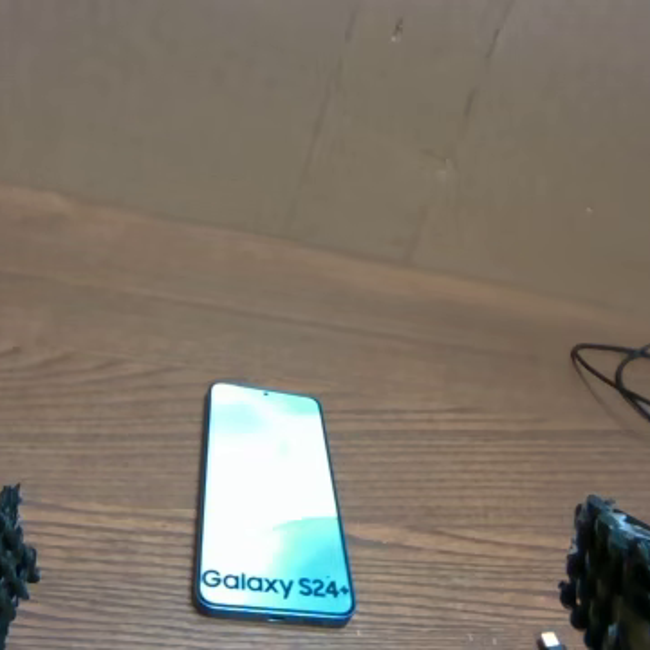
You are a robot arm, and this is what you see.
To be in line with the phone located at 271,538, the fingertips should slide 1.5 centimeters left.
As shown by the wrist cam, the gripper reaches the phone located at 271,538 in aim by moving down.
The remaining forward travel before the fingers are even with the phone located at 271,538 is 14.5 centimeters.
